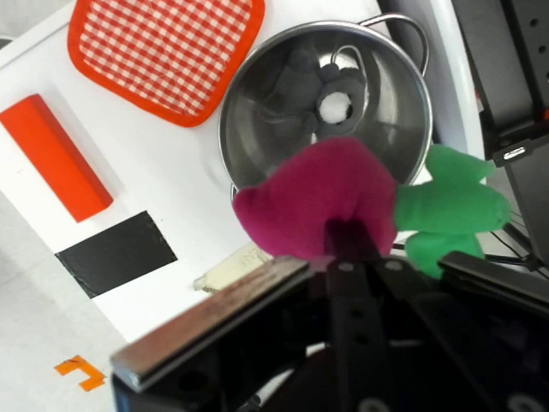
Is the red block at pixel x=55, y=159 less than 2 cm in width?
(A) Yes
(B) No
B
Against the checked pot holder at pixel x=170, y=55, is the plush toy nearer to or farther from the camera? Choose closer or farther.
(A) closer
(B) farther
A
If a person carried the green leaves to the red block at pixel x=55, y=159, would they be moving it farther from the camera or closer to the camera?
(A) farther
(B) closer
A
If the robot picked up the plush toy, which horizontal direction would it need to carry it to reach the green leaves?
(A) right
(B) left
A
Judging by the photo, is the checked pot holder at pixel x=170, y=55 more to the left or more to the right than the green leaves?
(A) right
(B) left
B
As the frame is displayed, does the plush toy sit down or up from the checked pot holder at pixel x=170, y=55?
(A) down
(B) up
A
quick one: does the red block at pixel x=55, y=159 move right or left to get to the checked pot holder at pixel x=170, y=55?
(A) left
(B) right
B
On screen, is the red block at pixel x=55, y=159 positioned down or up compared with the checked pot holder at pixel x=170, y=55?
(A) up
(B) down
B
